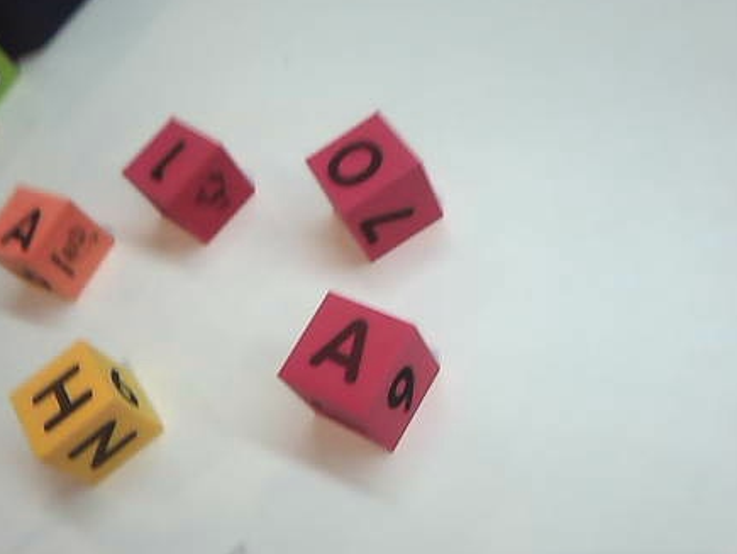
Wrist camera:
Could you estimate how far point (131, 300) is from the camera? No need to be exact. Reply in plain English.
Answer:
The camera is 48cm from point (131, 300).
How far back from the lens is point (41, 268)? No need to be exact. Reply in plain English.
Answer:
Roughly 47cm.
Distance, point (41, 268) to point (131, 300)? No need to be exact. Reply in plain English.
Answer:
The distance is about 6cm.
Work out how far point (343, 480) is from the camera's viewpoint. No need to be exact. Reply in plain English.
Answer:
Maybe 38cm.
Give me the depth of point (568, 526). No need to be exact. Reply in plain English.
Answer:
Depth: 34cm.
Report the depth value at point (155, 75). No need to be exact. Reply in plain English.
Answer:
It's about 60cm away.
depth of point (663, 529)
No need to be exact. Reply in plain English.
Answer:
I'd estimate 32cm.
